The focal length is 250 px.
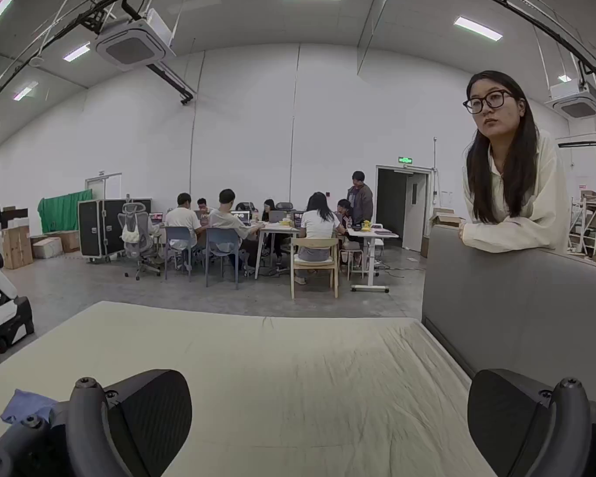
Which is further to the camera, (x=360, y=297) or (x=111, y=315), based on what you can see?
(x=360, y=297)

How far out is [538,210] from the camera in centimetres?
41.6

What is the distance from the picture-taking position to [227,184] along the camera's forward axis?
19.370 ft

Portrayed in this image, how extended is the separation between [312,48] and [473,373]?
23.756ft

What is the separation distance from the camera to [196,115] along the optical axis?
5.704 meters

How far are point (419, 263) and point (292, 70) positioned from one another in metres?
5.609

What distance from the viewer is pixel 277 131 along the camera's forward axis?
5.696m

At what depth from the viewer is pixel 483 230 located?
591 mm

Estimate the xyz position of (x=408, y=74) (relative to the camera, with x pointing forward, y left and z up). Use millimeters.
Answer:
(5312, -2790, 4474)

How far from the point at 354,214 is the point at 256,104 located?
3.886 meters

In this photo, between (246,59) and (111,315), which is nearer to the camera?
(111,315)

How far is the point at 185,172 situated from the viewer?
5.904 metres

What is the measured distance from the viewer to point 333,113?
558.8 cm

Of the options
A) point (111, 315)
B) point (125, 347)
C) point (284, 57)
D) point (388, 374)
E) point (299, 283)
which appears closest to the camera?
point (388, 374)

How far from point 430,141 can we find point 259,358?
6605mm

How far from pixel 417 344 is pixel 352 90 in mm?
6242

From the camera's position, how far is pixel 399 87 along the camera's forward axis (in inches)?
212.35

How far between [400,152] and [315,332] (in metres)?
5.800

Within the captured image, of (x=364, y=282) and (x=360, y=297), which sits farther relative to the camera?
(x=364, y=282)

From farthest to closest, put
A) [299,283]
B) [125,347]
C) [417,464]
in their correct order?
[299,283] → [125,347] → [417,464]

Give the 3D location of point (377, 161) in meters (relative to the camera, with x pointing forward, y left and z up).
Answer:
(5.706, -1.904, 1.919)

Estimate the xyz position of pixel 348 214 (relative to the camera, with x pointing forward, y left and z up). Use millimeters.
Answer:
(4019, -827, 405)

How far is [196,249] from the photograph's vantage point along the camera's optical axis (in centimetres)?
372.8
